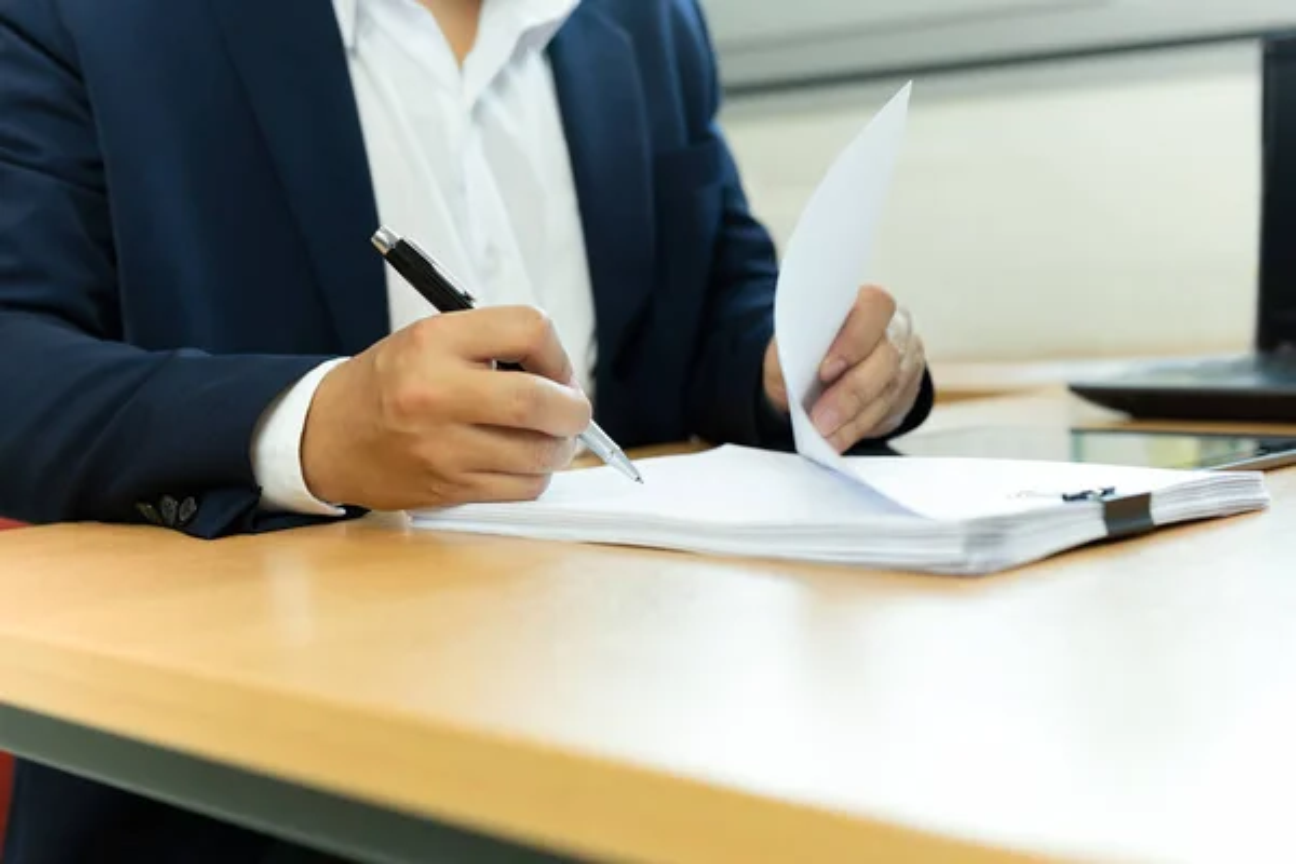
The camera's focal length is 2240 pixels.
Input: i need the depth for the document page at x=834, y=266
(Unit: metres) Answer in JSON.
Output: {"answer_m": 1.064}
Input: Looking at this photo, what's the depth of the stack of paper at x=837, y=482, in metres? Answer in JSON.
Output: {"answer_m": 1.028}
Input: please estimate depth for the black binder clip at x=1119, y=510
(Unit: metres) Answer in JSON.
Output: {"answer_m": 0.908}
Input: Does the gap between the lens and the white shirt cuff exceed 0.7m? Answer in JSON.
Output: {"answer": true}
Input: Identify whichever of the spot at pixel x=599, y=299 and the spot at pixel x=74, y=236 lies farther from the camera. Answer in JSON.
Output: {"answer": "spot at pixel x=599, y=299"}
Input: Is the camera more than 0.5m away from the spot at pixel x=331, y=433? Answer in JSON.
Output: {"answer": true}
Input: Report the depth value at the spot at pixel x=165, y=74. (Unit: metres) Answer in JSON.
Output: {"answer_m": 1.243}
